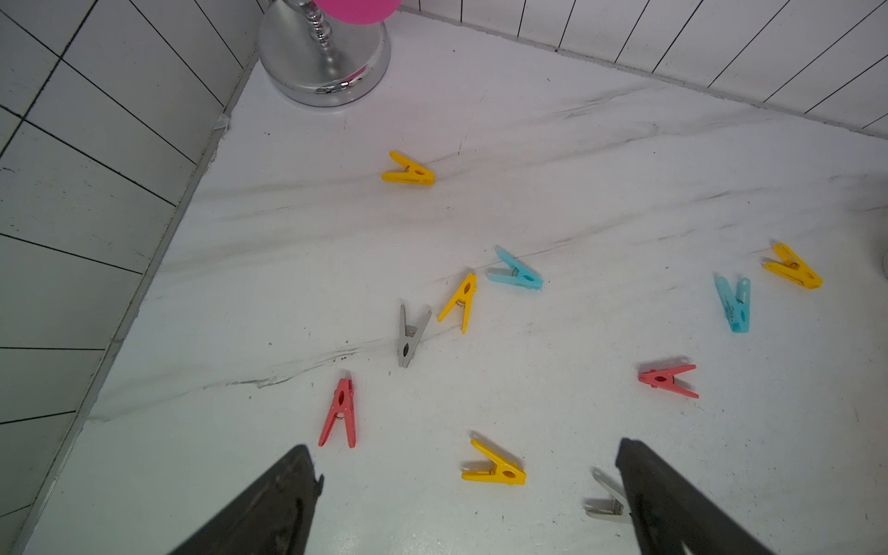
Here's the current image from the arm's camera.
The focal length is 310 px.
Operator: Taking error as where the robot ended minus where it should be, in image x increasing rightward: if it should be at the grey clothespin at <411, 332> but ended at the yellow clip at <793, 268>, is the error negative or positive?
Robot: Positive
Operator: Using only one horizontal arrow key, which one, left or right, walks a crosshair from the yellow clip at <793, 268> onto the grey clothespin at <411, 332>?
Robot: Left
